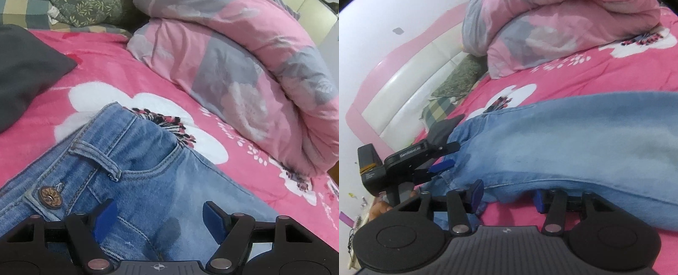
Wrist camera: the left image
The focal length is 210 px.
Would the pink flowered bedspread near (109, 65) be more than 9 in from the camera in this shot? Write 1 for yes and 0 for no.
1
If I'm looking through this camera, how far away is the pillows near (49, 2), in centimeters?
34 cm
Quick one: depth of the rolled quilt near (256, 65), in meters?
0.42 m
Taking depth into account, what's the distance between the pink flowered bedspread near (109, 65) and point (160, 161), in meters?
0.24 m
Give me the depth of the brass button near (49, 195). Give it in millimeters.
117 mm
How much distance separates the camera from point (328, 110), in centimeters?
37 cm
